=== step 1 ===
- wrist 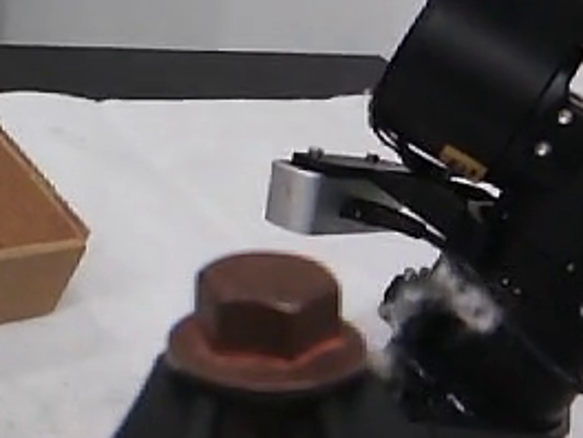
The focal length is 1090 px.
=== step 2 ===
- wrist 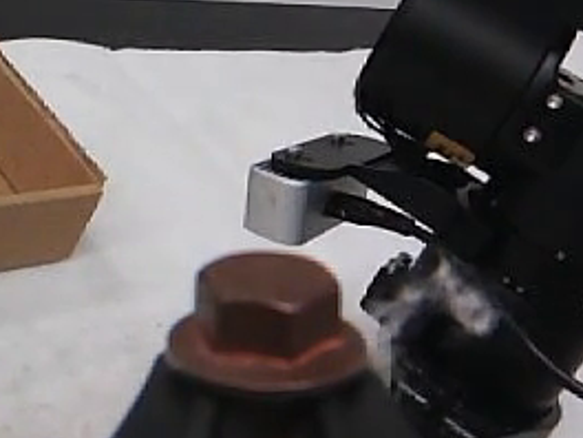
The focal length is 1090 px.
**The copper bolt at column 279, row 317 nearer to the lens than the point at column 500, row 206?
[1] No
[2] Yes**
2

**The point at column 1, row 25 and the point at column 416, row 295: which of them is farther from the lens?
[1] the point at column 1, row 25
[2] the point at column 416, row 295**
1

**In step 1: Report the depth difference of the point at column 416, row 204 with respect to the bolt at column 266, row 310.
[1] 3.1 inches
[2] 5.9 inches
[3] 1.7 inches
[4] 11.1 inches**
4

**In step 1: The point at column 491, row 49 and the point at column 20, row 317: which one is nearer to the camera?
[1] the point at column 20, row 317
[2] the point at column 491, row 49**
2

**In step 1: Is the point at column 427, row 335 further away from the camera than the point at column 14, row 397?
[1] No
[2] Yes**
1

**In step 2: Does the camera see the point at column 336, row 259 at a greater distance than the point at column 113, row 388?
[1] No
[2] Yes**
2

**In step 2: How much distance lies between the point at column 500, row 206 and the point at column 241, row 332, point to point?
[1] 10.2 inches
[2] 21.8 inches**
1

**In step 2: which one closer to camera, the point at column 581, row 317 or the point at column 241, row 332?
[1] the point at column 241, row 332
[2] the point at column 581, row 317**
1

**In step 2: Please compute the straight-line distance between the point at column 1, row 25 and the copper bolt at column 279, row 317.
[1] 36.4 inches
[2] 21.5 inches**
2

